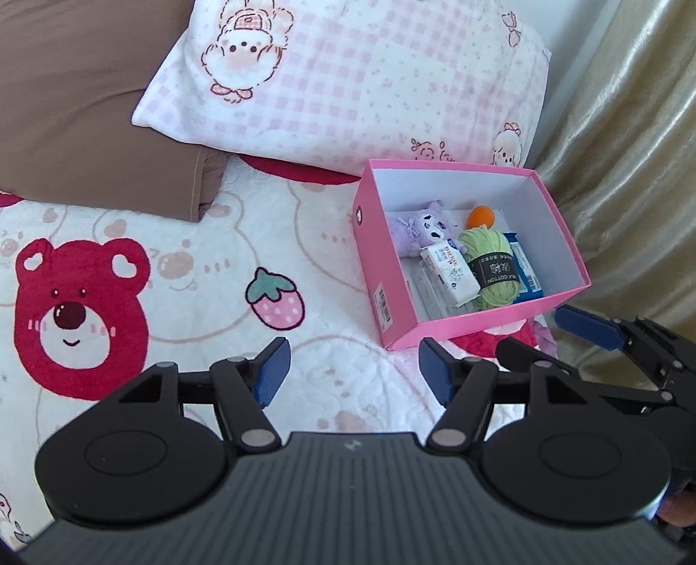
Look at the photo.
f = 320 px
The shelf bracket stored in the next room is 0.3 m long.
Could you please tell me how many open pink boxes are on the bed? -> There is one open pink box on the bed.
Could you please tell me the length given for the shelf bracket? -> 0.3 m
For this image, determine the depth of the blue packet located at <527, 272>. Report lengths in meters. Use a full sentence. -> The camera sees the blue packet located at <527, 272> at a depth of 0.456m.
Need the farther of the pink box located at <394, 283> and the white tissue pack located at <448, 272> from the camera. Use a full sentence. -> Measured from the camera, the farther of the pink box located at <394, 283> and the white tissue pack located at <448, 272> is the white tissue pack.
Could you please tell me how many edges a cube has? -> 12 edges
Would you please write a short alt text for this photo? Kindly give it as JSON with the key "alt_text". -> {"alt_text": "A black gripper above a bed with a cartoon-patterned blanket, pillows and an open pink box of small items."}
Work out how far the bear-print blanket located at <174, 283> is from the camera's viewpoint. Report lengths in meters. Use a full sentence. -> From where the picture was taken, the bear-print blanket located at <174, 283> is about 0.353m away.
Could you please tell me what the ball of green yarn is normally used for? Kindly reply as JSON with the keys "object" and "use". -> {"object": "ball of green yarn", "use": "knitting or crocheting"}
